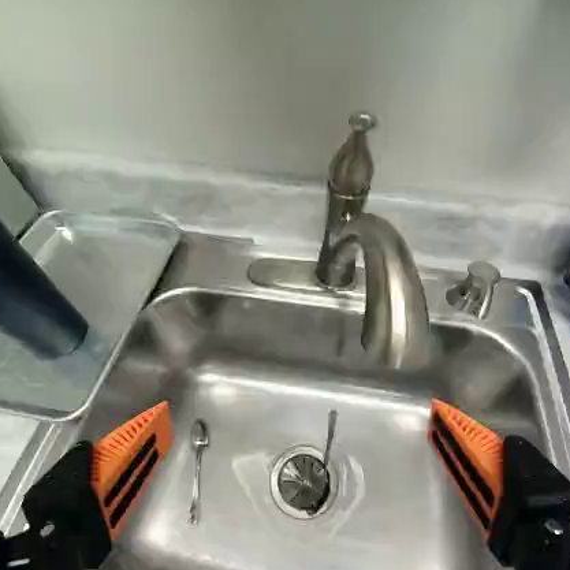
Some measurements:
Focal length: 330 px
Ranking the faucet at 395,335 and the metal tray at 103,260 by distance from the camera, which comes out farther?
Farther: the metal tray

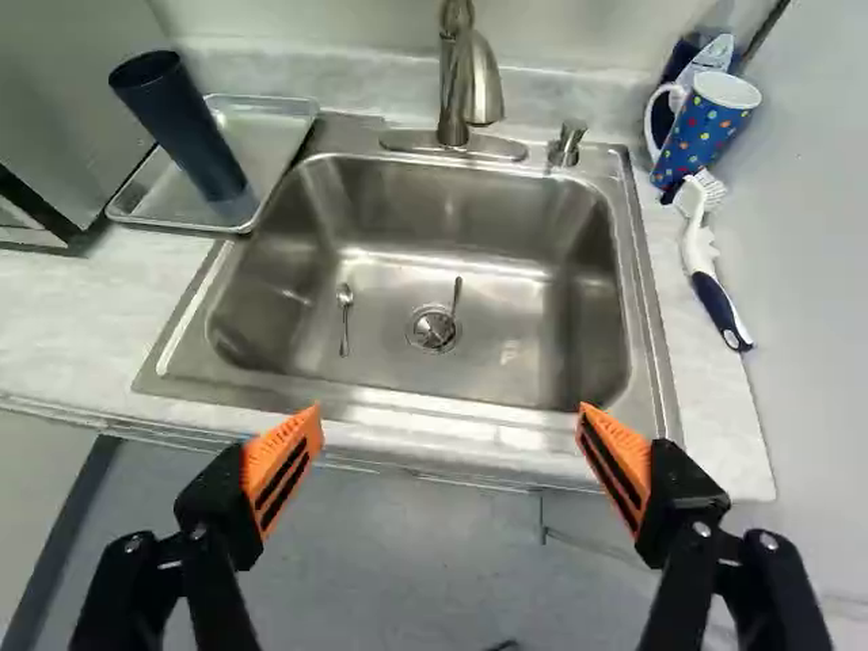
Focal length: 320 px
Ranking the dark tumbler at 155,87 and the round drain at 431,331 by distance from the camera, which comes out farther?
Farther: the round drain

